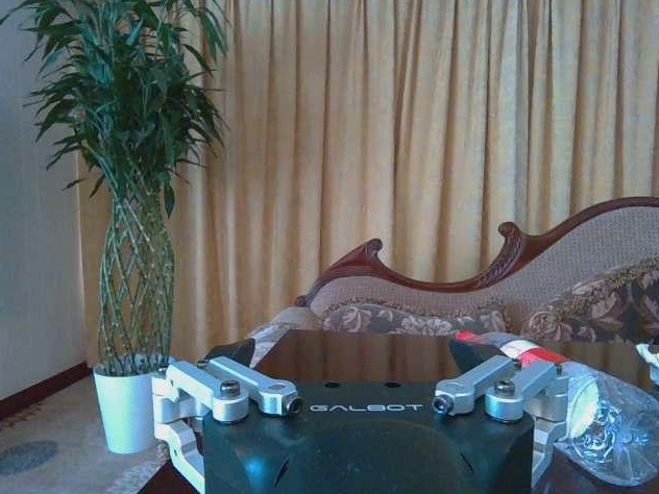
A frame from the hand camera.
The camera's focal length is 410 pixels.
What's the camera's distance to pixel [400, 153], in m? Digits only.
2.259
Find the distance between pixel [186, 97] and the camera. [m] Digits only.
1.714
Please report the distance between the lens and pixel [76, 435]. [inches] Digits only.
72.7
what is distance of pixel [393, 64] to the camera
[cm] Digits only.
221.6
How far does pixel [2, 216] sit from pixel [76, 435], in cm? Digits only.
111.4
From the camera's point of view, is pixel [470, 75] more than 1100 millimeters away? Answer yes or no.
yes
